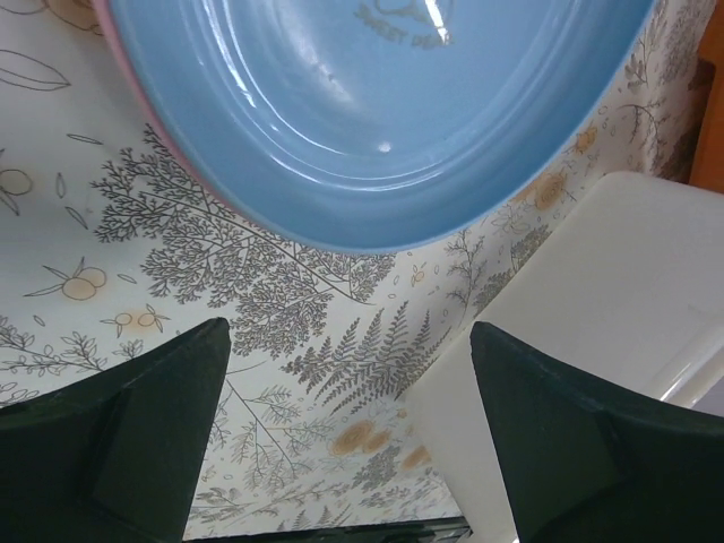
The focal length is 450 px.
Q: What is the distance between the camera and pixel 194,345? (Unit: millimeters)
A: Approximately 117mm.
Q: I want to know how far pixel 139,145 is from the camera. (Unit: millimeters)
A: Approximately 142mm.
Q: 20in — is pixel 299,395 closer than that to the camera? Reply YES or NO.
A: YES.
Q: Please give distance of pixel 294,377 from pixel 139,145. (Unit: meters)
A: Approximately 0.163m.
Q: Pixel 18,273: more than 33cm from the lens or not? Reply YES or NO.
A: NO.
